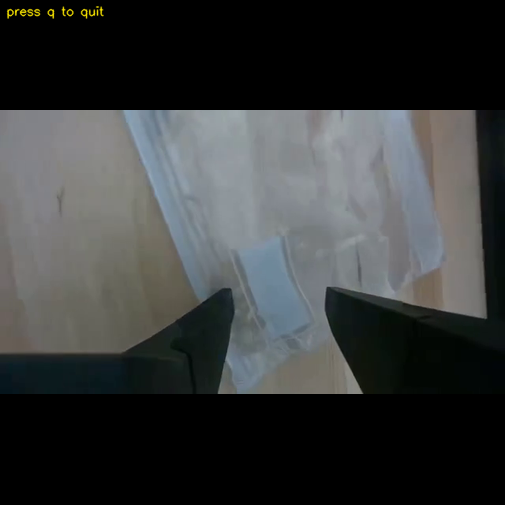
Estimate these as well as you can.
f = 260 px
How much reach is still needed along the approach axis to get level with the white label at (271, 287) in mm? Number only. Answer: 11
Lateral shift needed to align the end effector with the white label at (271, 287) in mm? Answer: left 2
